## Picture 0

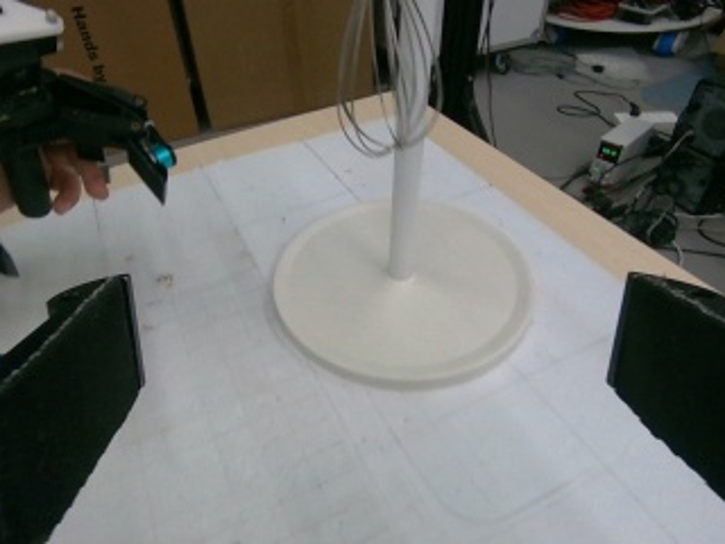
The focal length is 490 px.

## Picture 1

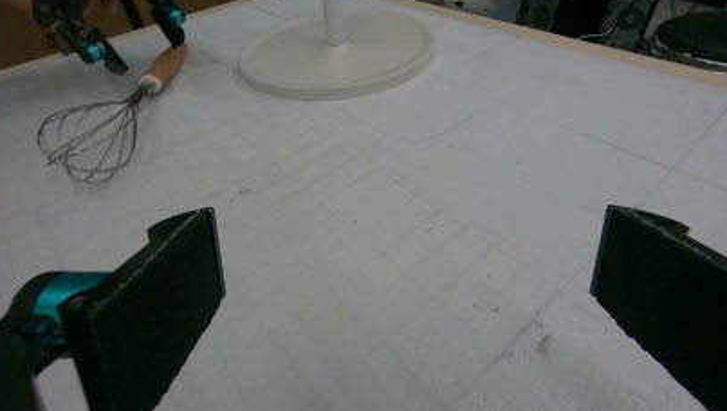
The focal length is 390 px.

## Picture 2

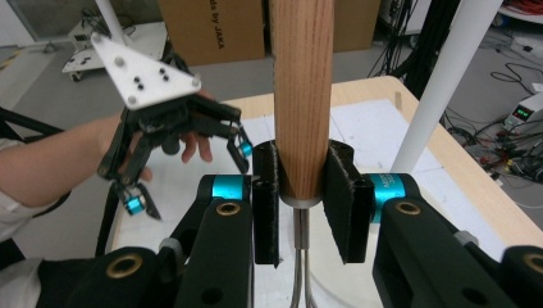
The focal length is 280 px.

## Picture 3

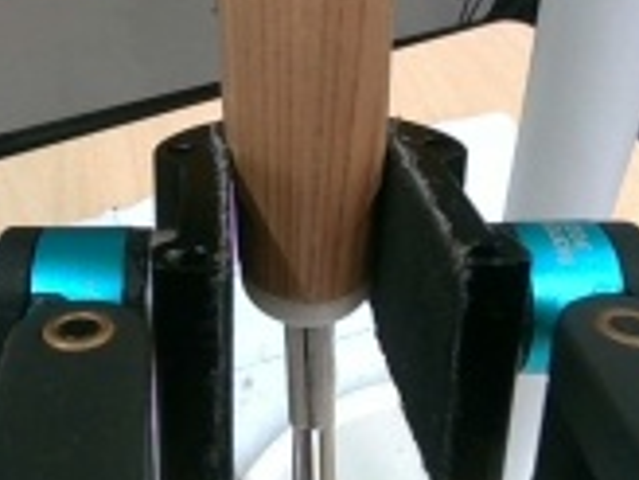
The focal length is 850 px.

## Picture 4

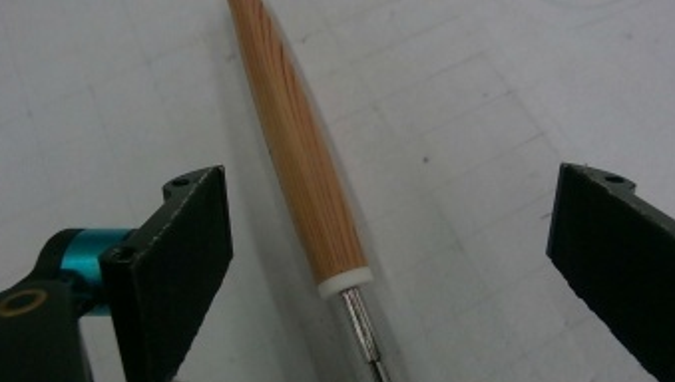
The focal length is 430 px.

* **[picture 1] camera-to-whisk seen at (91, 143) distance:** 330 mm
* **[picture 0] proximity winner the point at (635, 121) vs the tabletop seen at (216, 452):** The tabletop seen at (216, 452)
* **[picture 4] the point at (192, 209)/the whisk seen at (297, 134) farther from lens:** The whisk seen at (297, 134)
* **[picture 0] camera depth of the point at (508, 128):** 2023 mm
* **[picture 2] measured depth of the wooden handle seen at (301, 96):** 78 mm
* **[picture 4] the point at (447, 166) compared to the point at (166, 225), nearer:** The point at (166, 225)
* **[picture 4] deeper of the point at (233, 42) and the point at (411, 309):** The point at (233, 42)
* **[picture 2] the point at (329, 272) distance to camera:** 331 mm
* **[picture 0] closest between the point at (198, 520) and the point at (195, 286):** The point at (198, 520)
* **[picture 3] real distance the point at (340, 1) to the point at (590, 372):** 39 mm
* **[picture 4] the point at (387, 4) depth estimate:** 170 mm
